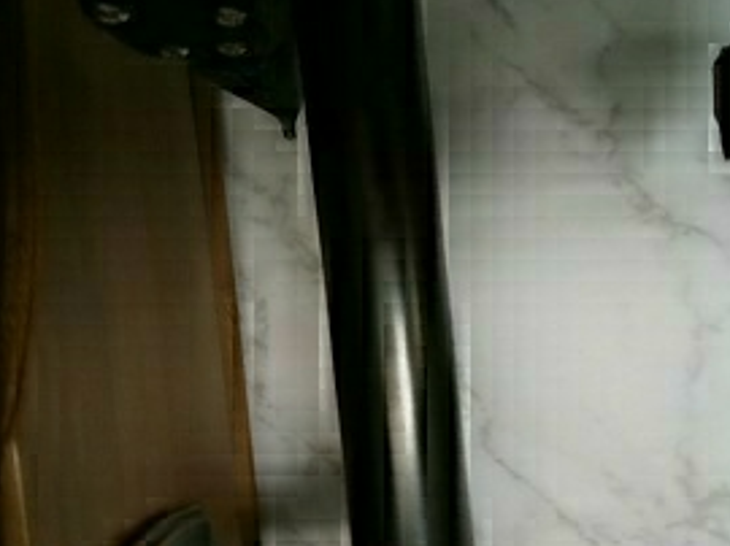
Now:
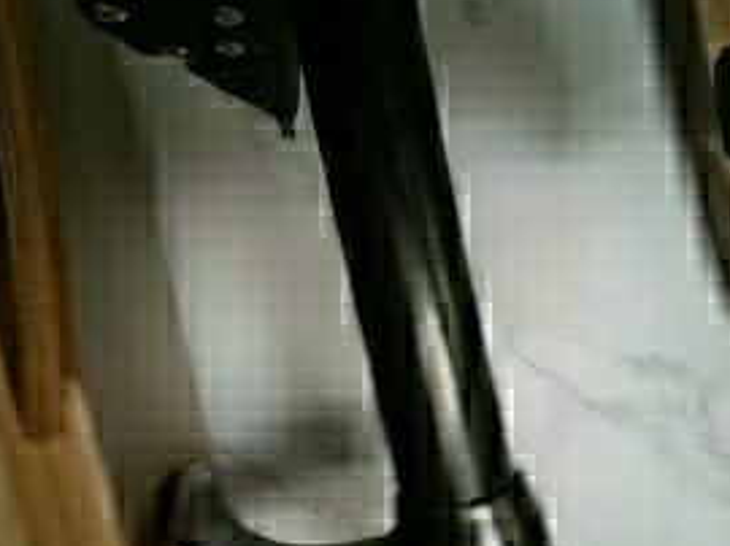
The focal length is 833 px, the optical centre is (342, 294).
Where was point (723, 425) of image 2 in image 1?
out of view
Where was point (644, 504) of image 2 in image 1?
out of view
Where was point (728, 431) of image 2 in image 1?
out of view
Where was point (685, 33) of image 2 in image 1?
out of view
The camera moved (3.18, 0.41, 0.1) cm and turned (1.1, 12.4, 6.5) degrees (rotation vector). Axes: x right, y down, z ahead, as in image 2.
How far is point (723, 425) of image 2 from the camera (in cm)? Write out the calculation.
Same point in image 1: out of view, so can't triangulate
Depth ≈ 22.9 cm
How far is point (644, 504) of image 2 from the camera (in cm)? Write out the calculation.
Same point in image 1: out of view, so can't triangulate
Depth ≈ 22.9 cm
